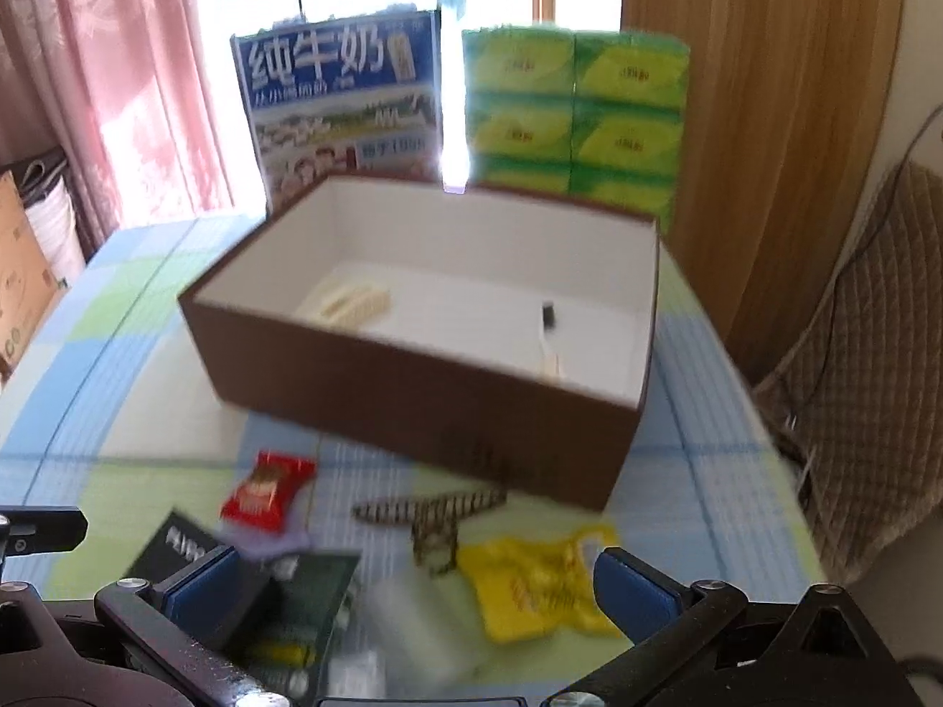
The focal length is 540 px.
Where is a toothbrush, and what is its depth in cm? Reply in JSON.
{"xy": [549, 354], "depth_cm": 47.8}
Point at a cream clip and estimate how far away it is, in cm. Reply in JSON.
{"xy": [348, 303], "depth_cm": 50.7}
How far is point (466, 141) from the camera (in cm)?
59.5
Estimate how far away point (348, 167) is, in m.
0.58
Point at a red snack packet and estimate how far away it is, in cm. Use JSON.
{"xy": [269, 490], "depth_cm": 37.8}
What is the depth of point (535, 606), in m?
0.31
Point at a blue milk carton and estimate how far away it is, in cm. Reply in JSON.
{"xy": [341, 99], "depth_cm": 51.5}
